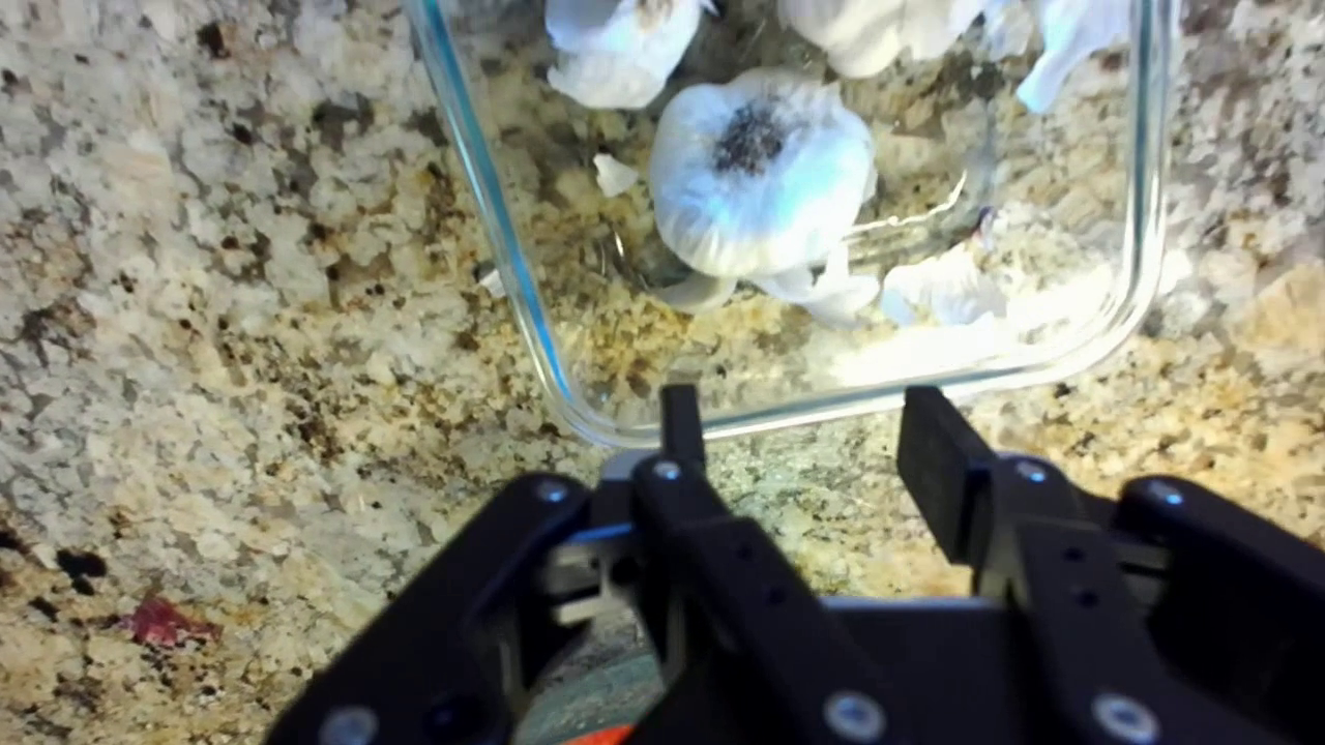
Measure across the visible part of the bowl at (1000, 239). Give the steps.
Real size ≈ 22.2 cm
Opposite edges: (484, 224), (1162, 224)
Size in pixels = 1162 − 484 = 678 px
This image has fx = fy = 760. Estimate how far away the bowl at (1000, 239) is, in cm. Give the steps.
Depth = focal length × real size / size in pixels = 760 × 22.2 / 678 = 24.9 cm
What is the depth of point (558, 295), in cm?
26.9
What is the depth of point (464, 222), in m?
0.260
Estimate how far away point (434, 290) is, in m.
0.272
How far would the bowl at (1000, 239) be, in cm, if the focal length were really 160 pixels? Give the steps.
Depth = focal length × real size / size in pixels = 160 × 22.2 / 678 = 5.2 cm
